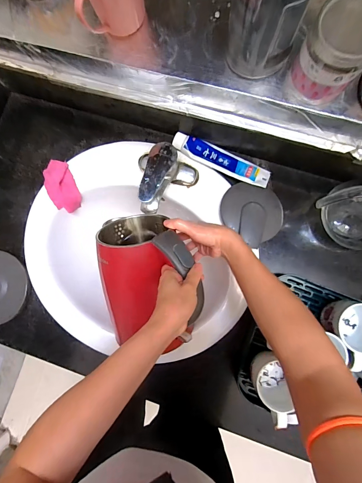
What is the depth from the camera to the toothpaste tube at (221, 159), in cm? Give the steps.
Edge pixels: (173, 138), (268, 182)
Actual span parallel to the image plane ~ 21.8 cm
Apparent span = sqrt((268 - 173)**2 + (182 - 138)**2) = 105 px
Focal length ~ 280 px
Distance = focal length * actual span / apparent span = 280 * 21.8 / 105 = 58.1 cm
